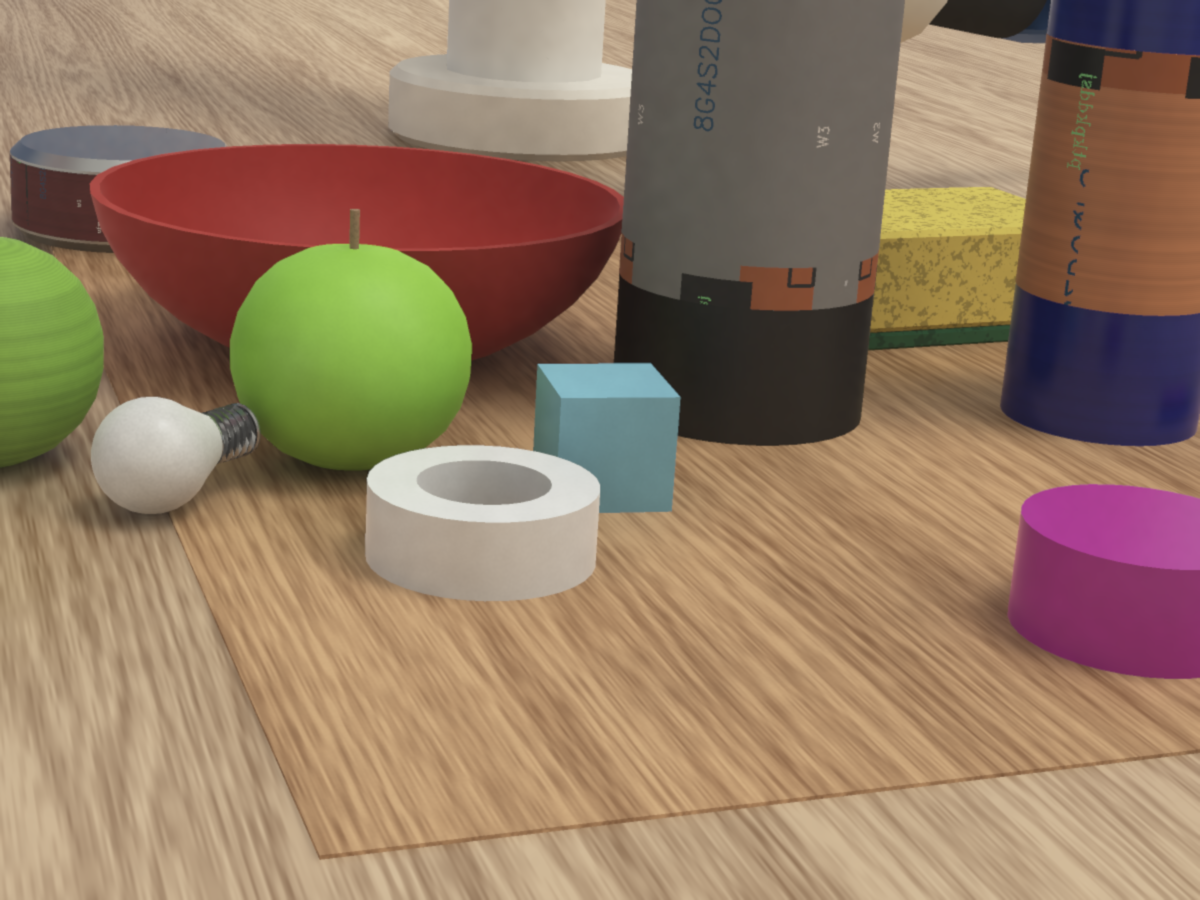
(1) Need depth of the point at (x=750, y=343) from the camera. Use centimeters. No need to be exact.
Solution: 57 centimetres
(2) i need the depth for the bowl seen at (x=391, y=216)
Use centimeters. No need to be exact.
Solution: 72 centimetres
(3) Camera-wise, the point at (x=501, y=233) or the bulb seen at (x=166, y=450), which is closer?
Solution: The bulb seen at (x=166, y=450)
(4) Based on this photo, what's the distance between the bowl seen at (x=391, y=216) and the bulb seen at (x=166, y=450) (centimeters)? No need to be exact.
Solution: 25 centimetres
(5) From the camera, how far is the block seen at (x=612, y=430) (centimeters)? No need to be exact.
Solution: 51 centimetres
